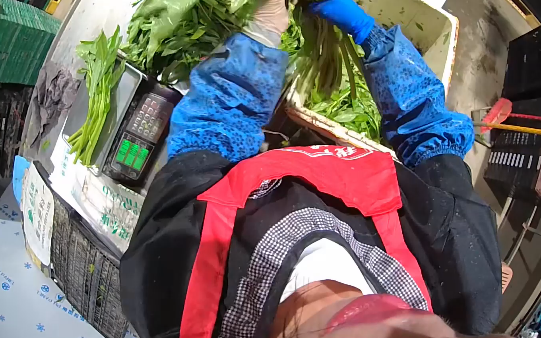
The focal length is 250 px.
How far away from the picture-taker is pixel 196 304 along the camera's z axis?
0.153 meters

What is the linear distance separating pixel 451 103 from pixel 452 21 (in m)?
0.857

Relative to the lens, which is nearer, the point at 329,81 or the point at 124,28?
the point at 329,81

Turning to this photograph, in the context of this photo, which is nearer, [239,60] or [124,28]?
[239,60]

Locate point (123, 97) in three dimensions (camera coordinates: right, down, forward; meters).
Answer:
(-0.399, -0.189, 0.556)

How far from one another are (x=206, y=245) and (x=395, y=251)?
0.521 feet

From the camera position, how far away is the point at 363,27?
0.926ft

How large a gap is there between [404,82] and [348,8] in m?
0.134

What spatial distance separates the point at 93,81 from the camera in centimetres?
50.7

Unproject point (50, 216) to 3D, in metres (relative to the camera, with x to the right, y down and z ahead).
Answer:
(-0.956, 0.231, 0.726)

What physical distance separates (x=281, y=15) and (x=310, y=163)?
0.203m

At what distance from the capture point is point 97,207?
0.726 m

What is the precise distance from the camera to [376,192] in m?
0.233

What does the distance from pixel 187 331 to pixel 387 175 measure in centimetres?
23.8

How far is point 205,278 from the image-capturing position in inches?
6.54

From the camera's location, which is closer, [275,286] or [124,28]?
[275,286]

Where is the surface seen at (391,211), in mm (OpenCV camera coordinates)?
(114, 42, 207)

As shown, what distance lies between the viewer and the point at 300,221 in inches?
7.21

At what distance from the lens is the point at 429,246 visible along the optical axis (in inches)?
6.90

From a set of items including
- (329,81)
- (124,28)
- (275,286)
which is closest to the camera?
(275,286)

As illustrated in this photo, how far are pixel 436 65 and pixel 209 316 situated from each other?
0.915m

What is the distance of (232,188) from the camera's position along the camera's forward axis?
259 millimetres

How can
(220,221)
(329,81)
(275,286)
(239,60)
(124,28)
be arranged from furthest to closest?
(124,28), (329,81), (239,60), (220,221), (275,286)
